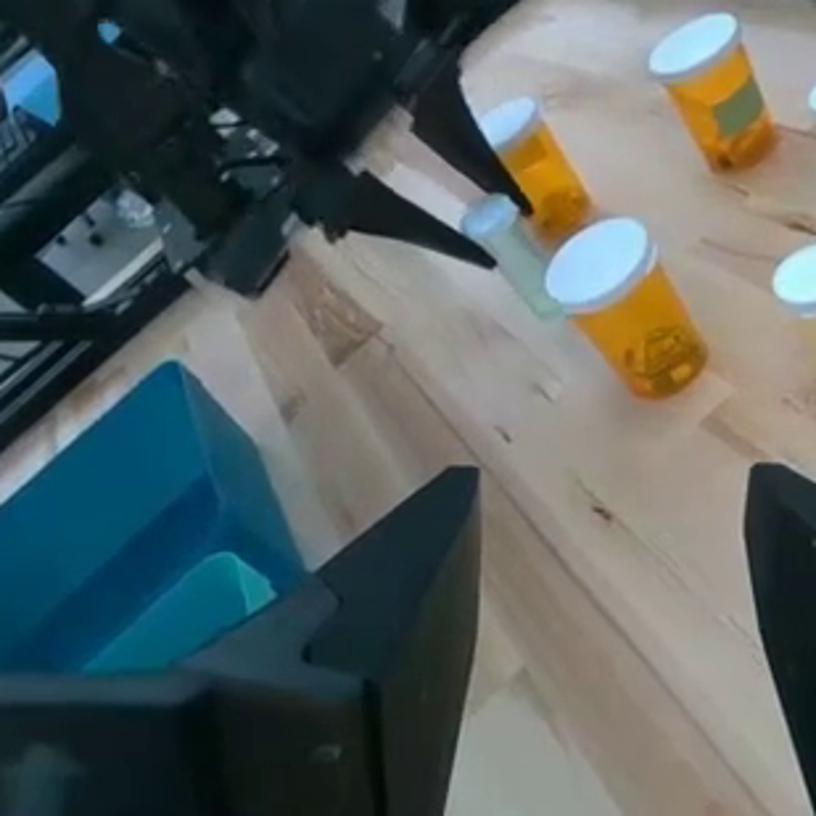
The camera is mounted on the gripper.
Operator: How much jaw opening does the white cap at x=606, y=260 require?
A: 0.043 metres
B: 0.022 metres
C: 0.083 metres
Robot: A
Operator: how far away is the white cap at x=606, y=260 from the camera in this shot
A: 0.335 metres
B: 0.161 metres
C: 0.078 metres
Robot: A
